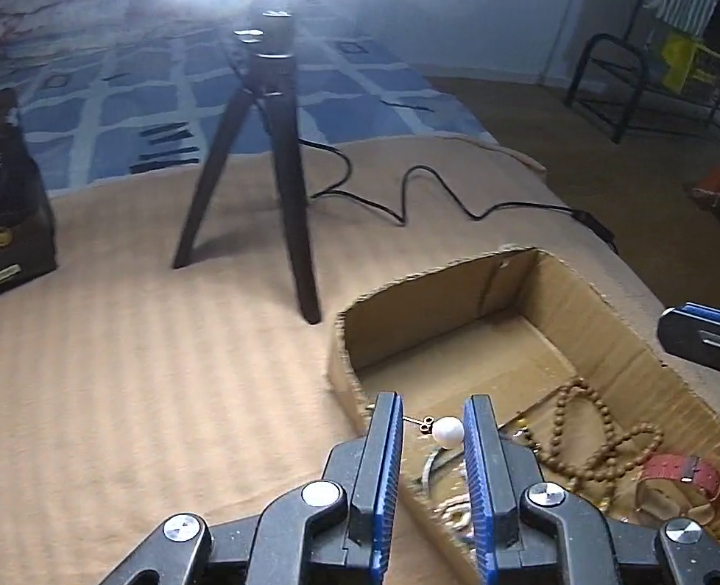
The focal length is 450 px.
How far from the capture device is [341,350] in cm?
21.7

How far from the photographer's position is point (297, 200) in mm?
286

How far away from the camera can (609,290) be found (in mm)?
375

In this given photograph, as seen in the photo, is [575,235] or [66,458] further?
[575,235]

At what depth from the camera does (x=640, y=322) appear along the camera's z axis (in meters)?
0.35

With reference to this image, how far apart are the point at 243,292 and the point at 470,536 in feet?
0.74

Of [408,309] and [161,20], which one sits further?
[161,20]

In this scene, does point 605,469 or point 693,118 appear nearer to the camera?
point 605,469

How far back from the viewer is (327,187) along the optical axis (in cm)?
42.8

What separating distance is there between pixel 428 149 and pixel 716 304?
0.94 m

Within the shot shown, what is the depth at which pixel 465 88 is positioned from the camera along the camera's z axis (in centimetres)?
162.5

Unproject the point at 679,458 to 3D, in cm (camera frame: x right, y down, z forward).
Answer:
(17.3, 9.4, 19.3)

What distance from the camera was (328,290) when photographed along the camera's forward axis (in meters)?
0.34

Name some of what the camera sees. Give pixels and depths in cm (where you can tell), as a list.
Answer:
- red-strapped watch (679, 476): 18.2 cm
- tan ribbed blanket (60, 417): 23.4 cm
- small white pearl earring (447, 432)
- open brown cardboard box (589, 328): 27.8 cm

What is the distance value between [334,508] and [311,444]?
0.18 m

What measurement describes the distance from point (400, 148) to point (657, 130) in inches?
74.88

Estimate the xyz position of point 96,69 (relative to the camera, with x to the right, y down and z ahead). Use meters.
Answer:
(-0.498, -0.396, 0.652)

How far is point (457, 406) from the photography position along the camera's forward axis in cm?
26.6
